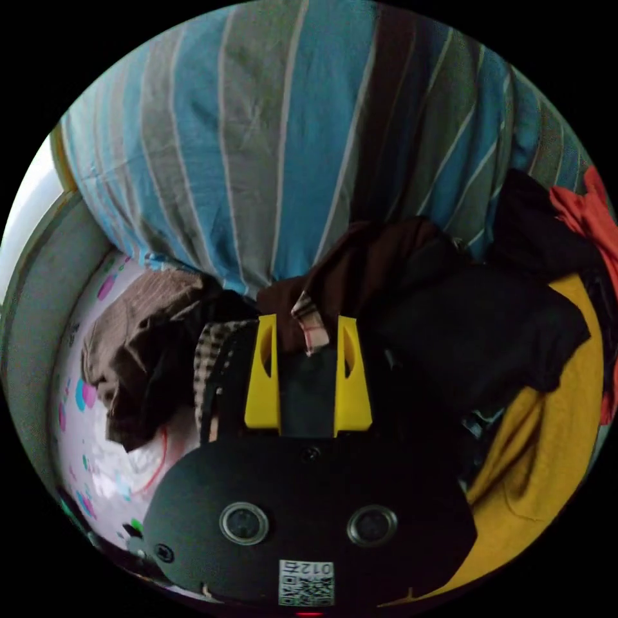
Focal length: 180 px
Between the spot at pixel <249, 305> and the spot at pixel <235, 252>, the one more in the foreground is the spot at pixel <235, 252>.
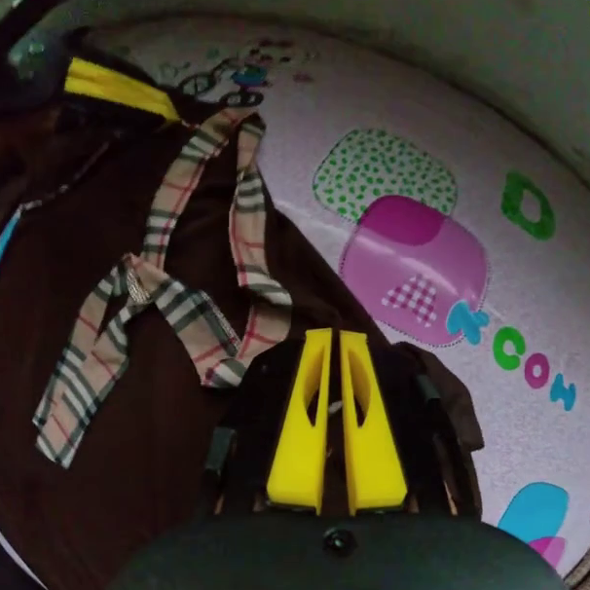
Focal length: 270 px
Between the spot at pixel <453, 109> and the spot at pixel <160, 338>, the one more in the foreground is the spot at pixel <160, 338>.
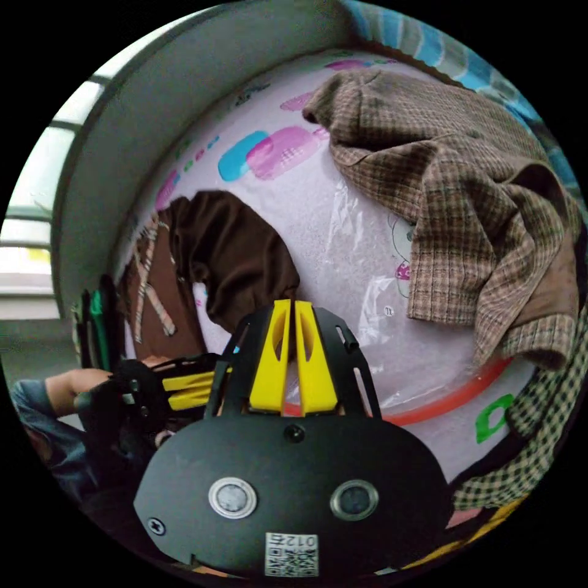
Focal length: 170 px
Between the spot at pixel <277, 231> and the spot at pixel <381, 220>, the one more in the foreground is the spot at pixel <381, 220>.
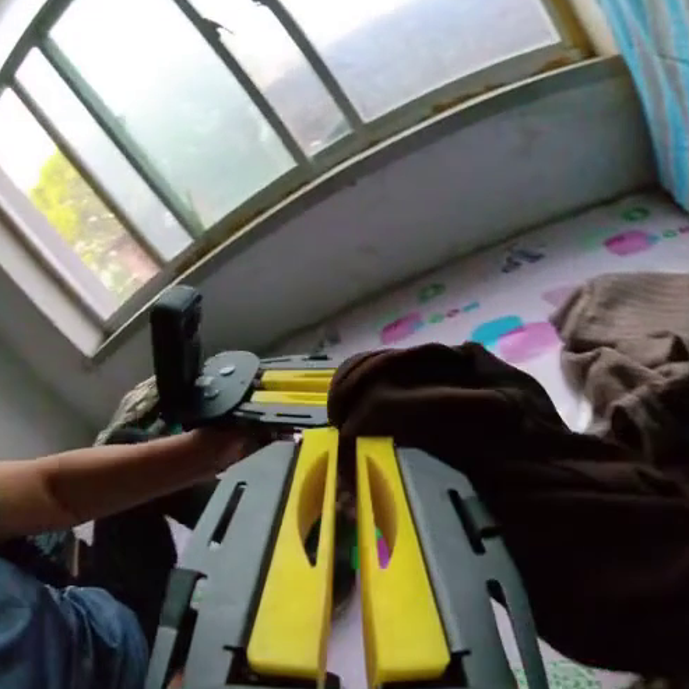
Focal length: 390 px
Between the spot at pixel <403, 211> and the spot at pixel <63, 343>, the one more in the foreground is the spot at pixel <403, 211>.
